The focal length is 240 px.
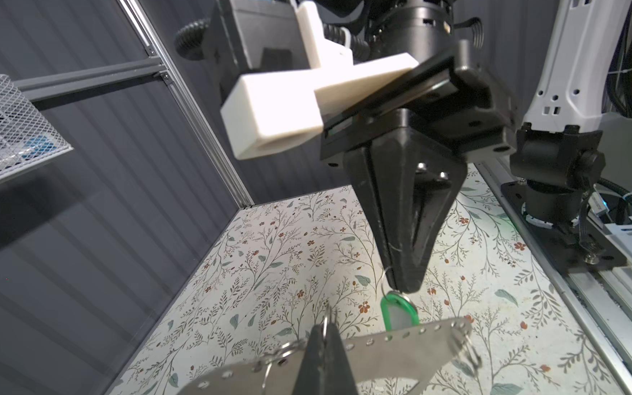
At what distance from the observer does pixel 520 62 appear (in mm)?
528

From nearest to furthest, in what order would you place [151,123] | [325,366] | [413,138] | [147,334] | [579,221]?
[325,366], [413,138], [579,221], [147,334], [151,123]

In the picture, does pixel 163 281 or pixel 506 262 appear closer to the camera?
pixel 506 262

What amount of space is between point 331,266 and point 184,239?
1.432 ft

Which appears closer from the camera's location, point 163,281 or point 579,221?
point 579,221

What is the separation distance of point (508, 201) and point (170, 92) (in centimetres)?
86.6

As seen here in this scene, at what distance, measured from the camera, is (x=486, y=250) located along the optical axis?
1.232 ft

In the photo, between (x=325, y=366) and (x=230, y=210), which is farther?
(x=230, y=210)

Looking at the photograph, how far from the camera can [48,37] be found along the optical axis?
48.3 cm

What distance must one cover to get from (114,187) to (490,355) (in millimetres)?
719

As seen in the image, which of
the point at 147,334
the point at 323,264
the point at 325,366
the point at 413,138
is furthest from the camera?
the point at 147,334

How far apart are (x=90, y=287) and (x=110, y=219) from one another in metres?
0.129

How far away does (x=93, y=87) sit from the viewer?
0.534m

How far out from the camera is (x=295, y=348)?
9.8cm

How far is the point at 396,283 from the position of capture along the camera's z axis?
131 millimetres

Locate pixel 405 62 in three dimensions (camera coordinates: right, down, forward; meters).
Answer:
(0.043, -0.060, 0.115)

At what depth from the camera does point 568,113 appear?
0.278m

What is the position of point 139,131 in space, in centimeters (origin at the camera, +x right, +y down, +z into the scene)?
(-43.3, -15.2, 61.3)

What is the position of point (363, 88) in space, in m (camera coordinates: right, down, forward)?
(0.022, -0.047, 0.113)

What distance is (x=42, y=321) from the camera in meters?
0.412

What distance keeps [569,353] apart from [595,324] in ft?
0.179

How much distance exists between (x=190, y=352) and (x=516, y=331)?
1.650ft

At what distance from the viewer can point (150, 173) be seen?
24.36 inches
